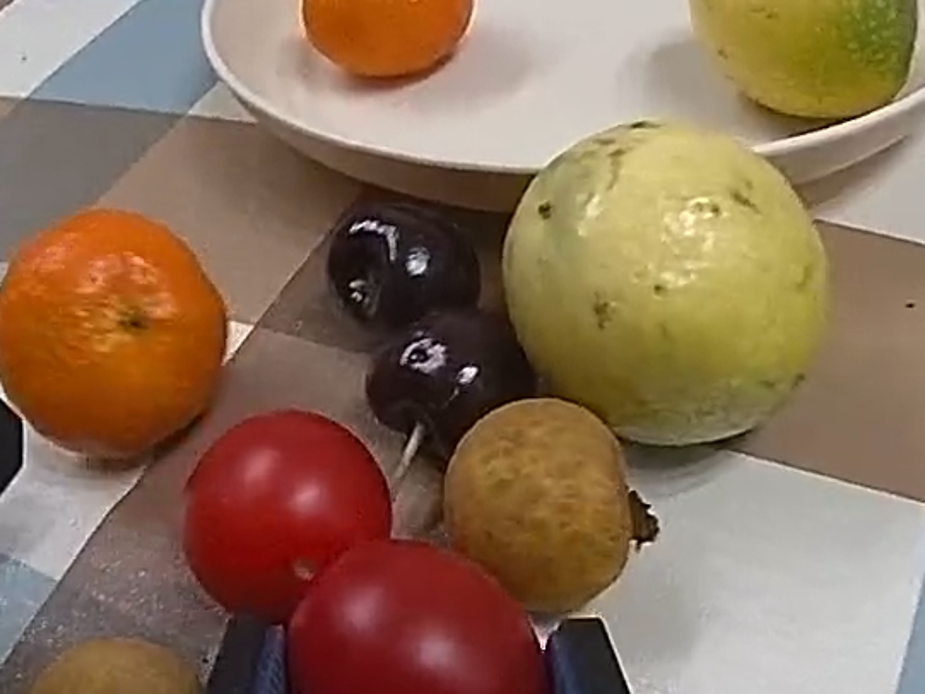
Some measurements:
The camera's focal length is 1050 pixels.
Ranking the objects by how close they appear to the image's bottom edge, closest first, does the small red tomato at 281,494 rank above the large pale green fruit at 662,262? yes
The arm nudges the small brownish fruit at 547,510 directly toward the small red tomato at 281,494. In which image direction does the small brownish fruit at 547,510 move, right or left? left
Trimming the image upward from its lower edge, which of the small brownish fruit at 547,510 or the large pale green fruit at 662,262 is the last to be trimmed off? the large pale green fruit
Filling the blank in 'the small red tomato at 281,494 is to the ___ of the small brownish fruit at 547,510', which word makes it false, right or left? right
